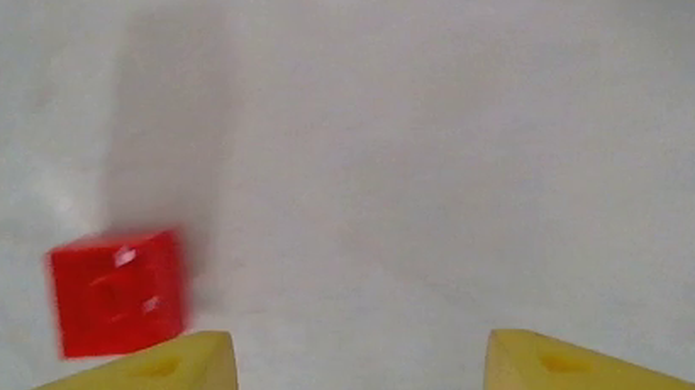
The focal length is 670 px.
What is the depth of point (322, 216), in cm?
19.8
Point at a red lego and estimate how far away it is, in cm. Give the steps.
Position in the image: (116, 282)
Edge pixels: (54, 300), (186, 286)
Size in the image = √((186 − 54)² + (300 − 286)²) = 133 px
Actual size ≈ 3.7 cm
Depth = focal length × actual size / size in the image = 670 × 3.7 / 133 = 18.6 cm
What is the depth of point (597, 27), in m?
0.183
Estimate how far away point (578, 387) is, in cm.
7.2
